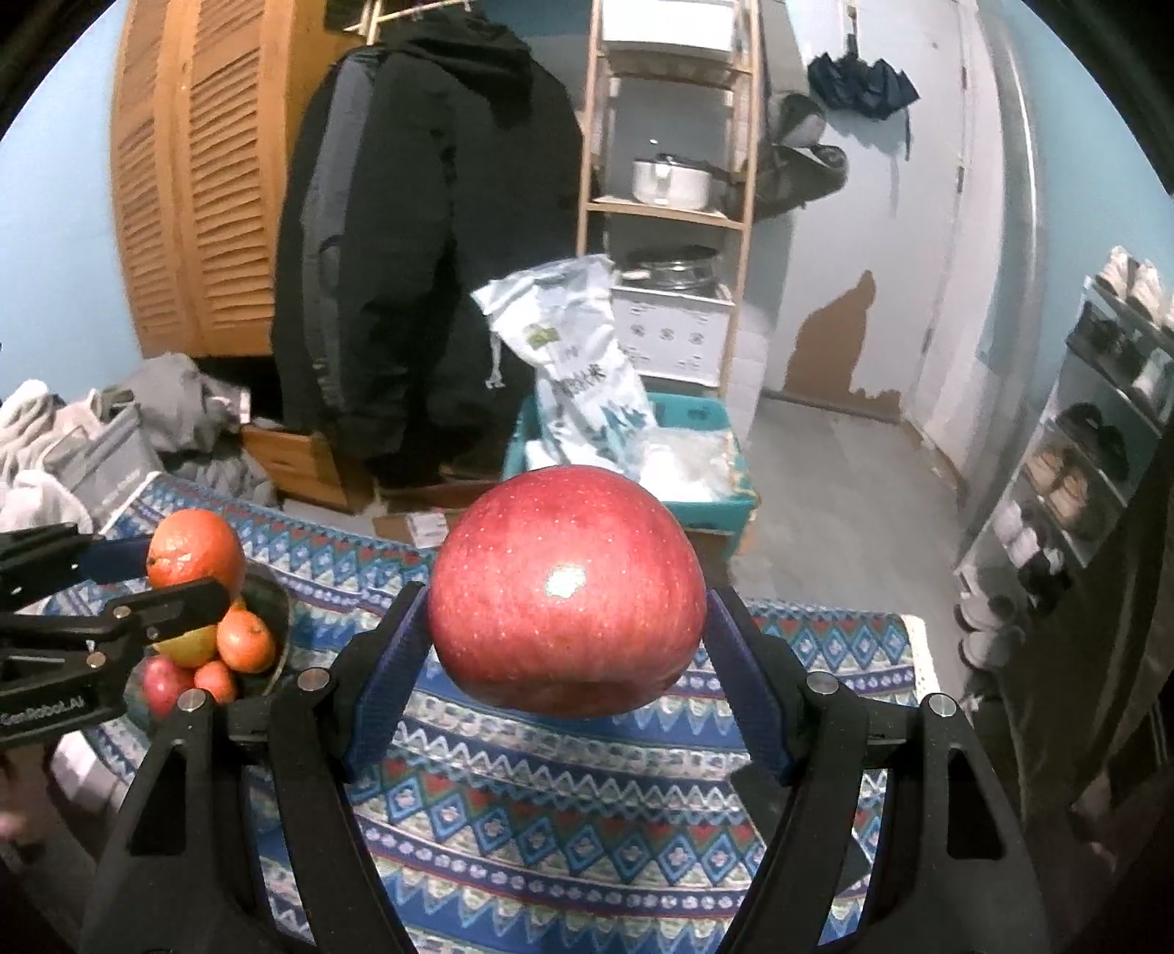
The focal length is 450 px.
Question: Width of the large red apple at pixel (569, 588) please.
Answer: ~0.068 metres

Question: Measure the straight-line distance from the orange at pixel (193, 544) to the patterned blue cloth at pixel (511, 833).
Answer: ~0.302 metres

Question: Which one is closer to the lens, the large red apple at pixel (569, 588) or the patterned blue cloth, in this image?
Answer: the large red apple

